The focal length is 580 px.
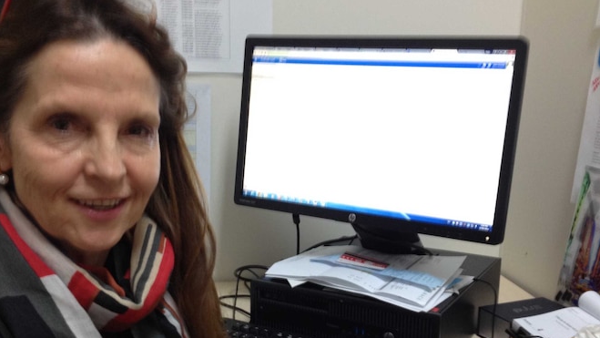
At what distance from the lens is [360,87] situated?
1.16 m

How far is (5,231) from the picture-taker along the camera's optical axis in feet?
2.50

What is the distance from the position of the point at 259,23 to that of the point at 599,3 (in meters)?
0.73

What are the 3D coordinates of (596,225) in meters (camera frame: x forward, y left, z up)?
(1.18, -0.60, -0.11)

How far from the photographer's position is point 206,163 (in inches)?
55.3

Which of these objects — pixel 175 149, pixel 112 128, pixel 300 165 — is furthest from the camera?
pixel 300 165

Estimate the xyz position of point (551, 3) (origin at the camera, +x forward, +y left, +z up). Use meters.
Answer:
(1.34, -0.58, 0.38)

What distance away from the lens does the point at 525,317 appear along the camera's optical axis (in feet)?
3.68

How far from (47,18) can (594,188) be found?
1.07 meters

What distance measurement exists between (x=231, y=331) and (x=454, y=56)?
26.2 inches

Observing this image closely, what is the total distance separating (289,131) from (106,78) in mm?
515

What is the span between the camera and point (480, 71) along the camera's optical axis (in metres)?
1.05

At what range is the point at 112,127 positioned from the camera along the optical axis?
80 cm

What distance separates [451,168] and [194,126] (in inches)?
24.5

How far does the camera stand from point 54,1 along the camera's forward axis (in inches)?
32.1

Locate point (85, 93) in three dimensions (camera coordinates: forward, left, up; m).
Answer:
(0.77, 0.29, 0.10)

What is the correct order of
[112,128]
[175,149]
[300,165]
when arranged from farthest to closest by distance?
[300,165], [175,149], [112,128]

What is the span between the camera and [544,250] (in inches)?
53.9

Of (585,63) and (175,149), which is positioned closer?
(175,149)

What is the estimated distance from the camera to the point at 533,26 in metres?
1.40

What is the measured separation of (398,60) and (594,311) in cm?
60

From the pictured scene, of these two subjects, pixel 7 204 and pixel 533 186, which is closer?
pixel 7 204
